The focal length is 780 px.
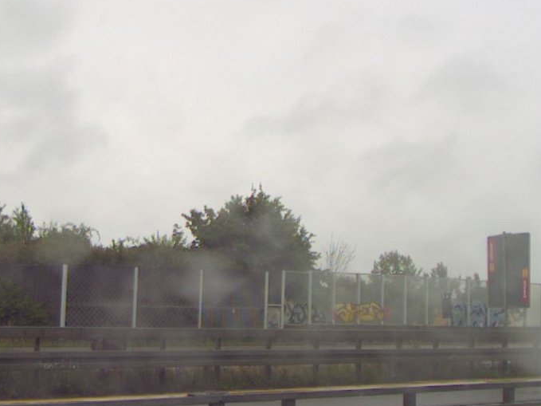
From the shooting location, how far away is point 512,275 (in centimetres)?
2366

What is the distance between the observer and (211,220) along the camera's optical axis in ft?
165

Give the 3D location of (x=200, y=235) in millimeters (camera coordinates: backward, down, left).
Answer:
(-50499, 1968, 4489)

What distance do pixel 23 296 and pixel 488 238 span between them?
74.5 feet

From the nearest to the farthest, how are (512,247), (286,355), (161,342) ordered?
(161,342), (286,355), (512,247)

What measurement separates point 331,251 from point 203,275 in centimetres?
1354

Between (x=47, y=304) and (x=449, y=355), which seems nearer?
(x=449, y=355)

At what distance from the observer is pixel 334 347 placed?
56.9 feet

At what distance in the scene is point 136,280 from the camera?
40864mm

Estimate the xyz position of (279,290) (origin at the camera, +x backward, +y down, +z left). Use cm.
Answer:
(-4530, 477, -42)

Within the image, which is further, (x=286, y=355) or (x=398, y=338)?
(x=398, y=338)

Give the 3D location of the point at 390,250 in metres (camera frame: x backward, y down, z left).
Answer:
(-74.04, 4.27, -10.36)

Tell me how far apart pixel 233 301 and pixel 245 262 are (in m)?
5.92

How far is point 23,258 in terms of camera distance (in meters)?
38.2

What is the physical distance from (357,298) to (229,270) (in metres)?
9.23

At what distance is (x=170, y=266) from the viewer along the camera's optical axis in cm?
4213

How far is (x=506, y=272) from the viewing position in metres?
23.8

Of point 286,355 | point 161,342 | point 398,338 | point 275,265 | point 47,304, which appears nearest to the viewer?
point 161,342

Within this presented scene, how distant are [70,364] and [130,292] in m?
27.2

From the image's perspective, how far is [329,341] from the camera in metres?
17.3

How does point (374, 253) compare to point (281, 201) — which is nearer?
point (281, 201)

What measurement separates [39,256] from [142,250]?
6.17 meters

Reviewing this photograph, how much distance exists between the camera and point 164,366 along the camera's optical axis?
50.7 ft
